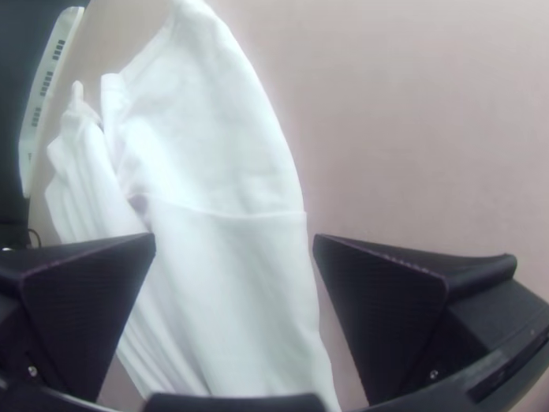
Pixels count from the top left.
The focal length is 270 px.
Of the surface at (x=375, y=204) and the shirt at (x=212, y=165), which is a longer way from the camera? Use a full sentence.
When the surface at (x=375, y=204) and the shirt at (x=212, y=165) are compared by camera distance, the farther is the shirt at (x=212, y=165).

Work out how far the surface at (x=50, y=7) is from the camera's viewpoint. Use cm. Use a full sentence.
In this image, the depth of the surface at (x=50, y=7) is roughly 60.8 cm.

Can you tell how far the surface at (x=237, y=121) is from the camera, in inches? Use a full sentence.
The surface at (x=237, y=121) sits 6.7 in from the camera.

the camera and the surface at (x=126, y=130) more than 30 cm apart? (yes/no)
No.

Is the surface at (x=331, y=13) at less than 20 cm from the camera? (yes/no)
Yes.

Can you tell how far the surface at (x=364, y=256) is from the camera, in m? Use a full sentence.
In camera coordinates, the surface at (x=364, y=256) has a depth of 0.079 m.

